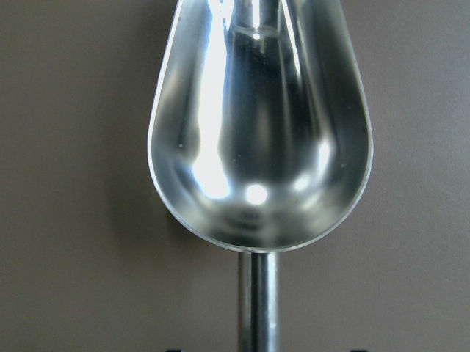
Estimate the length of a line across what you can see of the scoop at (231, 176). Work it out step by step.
True size ≈ 9.3 cm
Edge pixels: (151, 176), (368, 176)
Size in pixels = 368 - 151 = 217 px
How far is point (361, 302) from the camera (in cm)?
18.9
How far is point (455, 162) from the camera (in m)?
0.186
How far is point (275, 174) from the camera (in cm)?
17.5
